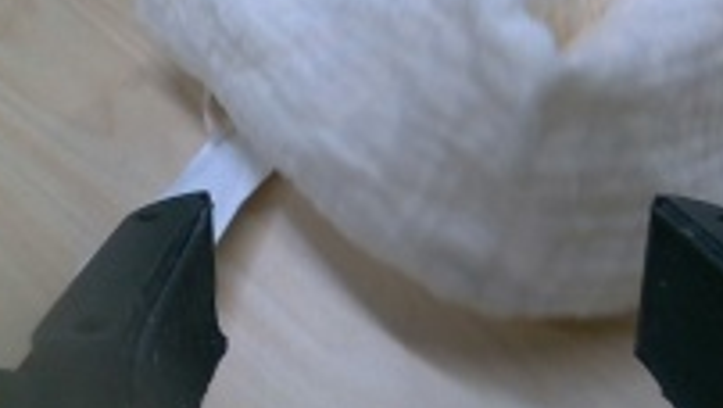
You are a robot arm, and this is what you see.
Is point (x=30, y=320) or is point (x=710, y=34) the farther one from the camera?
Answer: point (x=30, y=320)
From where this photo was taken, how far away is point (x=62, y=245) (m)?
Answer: 0.23 meters
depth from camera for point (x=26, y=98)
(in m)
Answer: 0.27 meters
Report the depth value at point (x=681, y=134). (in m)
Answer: 0.17 meters
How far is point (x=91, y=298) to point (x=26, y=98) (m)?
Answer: 0.22 meters
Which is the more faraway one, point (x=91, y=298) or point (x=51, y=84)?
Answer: point (x=51, y=84)
